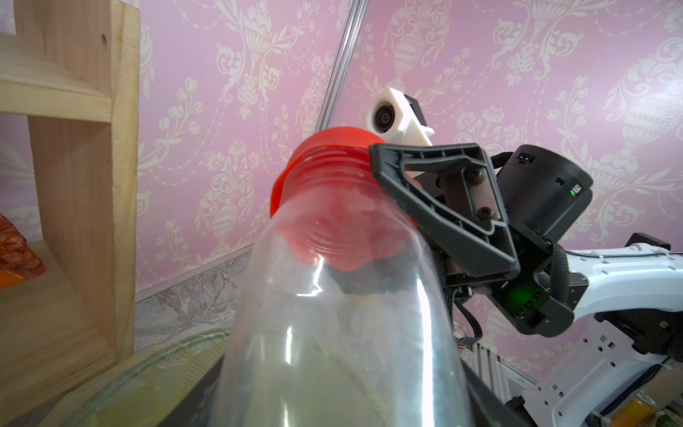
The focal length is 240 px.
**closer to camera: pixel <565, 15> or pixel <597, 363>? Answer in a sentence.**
Pretty sure it's pixel <597, 363>.

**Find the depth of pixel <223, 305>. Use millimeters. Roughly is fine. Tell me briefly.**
560 mm or so.

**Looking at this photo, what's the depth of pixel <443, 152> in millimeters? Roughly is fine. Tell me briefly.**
118 mm from the camera.

